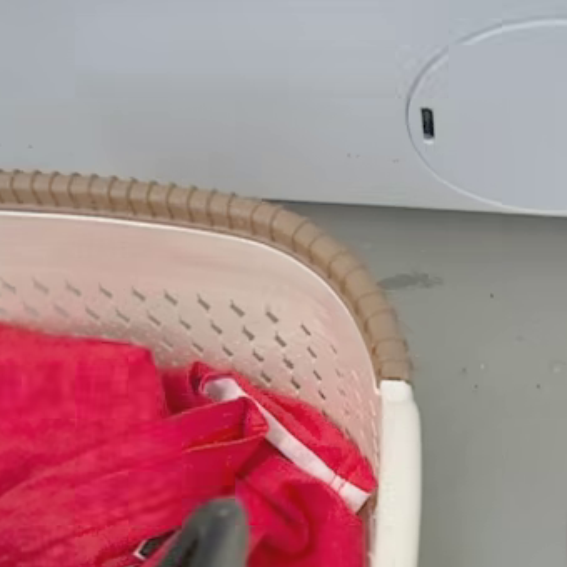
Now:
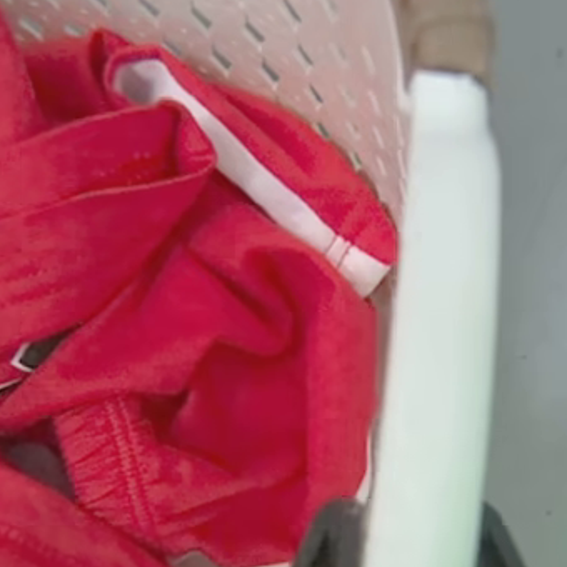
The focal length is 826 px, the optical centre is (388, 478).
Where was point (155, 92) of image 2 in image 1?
[228, 394]
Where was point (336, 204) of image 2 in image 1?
[335, 456]
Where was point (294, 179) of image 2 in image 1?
[310, 441]
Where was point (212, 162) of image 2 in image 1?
[264, 431]
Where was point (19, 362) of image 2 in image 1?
[138, 553]
